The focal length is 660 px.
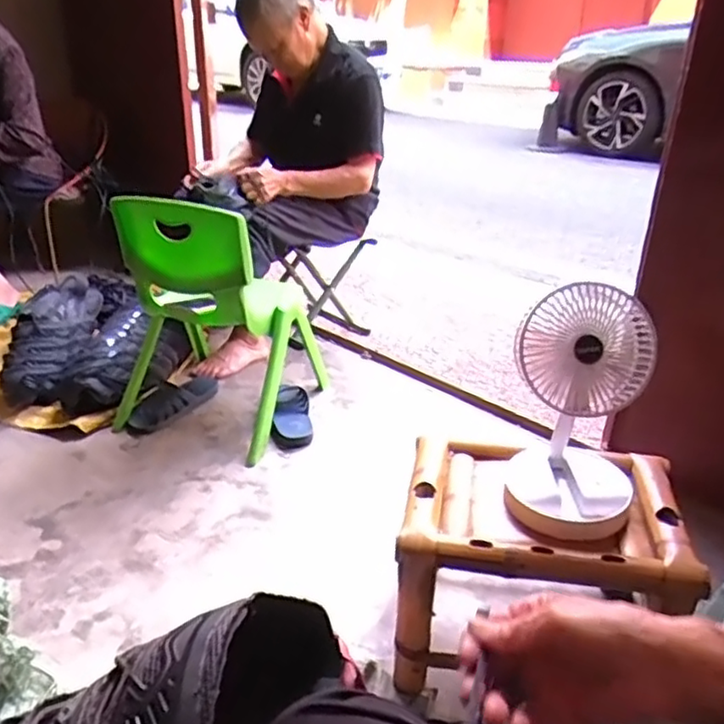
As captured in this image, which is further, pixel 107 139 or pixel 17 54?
pixel 107 139

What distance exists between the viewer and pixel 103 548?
1169mm

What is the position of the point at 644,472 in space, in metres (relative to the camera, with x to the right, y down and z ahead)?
(0.398, 0.156, 0.932)

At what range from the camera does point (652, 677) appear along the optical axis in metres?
0.367

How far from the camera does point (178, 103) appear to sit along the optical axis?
2.034 metres

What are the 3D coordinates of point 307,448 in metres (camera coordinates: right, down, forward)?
(-0.119, 0.187, 1.441)

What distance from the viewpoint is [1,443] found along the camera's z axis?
1443mm

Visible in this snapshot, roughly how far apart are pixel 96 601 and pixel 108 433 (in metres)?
0.507

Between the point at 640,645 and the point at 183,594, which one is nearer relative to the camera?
the point at 640,645

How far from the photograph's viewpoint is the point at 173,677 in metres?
0.371

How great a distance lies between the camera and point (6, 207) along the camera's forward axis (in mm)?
2005

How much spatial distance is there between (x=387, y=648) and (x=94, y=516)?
0.609 metres

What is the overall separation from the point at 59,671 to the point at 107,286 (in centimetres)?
150.0

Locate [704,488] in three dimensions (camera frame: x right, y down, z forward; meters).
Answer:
(0.795, 0.295, 1.539)

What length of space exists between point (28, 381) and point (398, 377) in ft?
2.936

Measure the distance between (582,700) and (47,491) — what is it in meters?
1.183

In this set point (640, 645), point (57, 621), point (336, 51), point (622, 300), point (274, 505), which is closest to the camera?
point (640, 645)

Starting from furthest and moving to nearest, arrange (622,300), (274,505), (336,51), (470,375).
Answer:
(470,375) → (336,51) → (274,505) → (622,300)

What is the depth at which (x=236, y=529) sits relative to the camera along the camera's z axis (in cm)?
121.8

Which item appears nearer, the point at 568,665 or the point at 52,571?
the point at 568,665

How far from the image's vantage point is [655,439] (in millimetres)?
1482

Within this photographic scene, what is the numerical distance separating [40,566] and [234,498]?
0.353 metres

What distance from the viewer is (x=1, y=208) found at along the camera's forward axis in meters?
2.007
